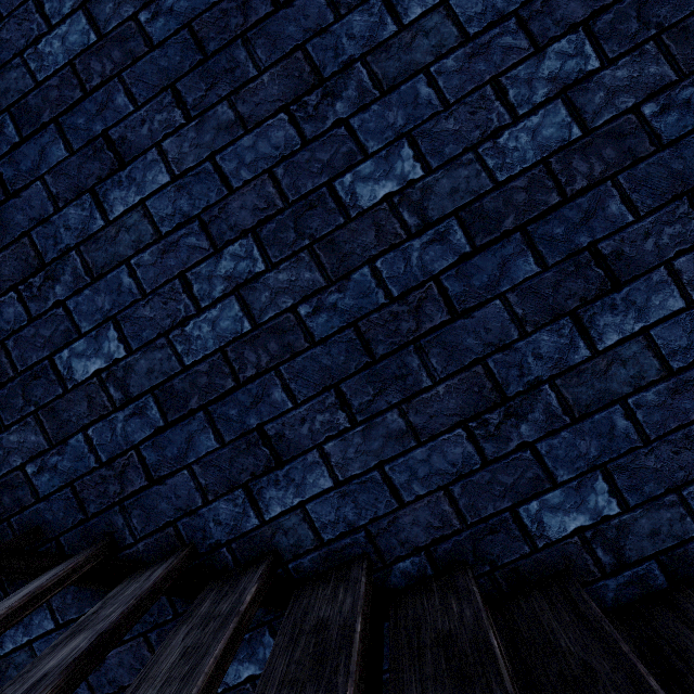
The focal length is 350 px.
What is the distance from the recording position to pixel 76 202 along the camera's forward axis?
159 centimetres

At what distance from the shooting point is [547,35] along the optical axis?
1333mm

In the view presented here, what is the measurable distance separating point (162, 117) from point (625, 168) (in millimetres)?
1906

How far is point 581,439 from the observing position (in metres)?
1.32

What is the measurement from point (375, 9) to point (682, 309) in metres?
1.68

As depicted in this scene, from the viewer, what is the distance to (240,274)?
1493 mm

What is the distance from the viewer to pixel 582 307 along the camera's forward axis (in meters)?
1.32

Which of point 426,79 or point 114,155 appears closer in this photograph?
point 426,79

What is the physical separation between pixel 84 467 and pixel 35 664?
0.71 m

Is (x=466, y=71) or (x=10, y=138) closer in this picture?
(x=466, y=71)

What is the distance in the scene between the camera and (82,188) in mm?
1585

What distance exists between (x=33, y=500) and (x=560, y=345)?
242cm

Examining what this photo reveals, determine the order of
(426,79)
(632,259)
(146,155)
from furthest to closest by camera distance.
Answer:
(146,155) > (426,79) > (632,259)

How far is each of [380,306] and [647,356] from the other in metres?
1.01

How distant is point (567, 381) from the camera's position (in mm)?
1330

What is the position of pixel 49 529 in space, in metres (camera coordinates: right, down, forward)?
(-1.39, 0.85, 1.62)

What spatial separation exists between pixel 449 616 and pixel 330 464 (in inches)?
25.5

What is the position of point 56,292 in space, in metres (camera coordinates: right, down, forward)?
(-1.34, -0.25, 1.60)

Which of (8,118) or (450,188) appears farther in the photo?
(8,118)

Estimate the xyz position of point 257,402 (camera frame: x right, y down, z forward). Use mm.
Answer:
(-383, 239, 1486)

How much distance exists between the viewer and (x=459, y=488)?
138 centimetres

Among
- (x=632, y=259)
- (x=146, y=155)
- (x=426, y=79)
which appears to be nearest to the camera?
(x=632, y=259)

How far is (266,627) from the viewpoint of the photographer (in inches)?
58.5
